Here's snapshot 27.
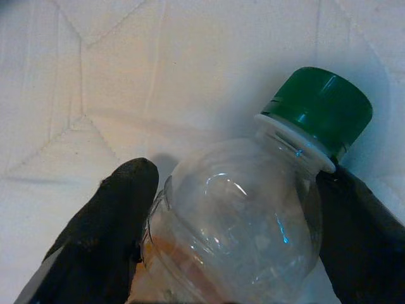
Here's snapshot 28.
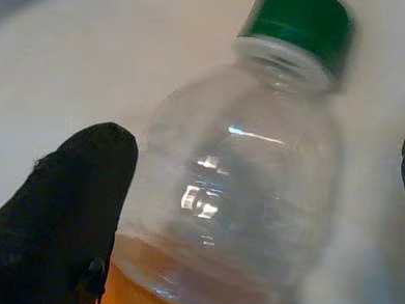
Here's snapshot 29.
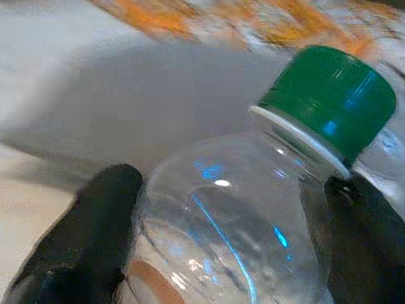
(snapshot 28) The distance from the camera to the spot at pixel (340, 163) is 122 millimeters.
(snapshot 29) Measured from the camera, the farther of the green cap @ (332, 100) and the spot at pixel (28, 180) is the spot at pixel (28, 180).
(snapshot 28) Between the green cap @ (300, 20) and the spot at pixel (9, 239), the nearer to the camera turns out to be the spot at pixel (9, 239).
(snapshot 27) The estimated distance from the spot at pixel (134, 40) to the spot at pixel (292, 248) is 113 millimeters.
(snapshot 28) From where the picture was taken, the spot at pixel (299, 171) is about 126 millimeters away.
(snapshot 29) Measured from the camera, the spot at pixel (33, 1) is 891 millimeters away.
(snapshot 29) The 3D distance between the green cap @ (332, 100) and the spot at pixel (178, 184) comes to 48 millimeters.
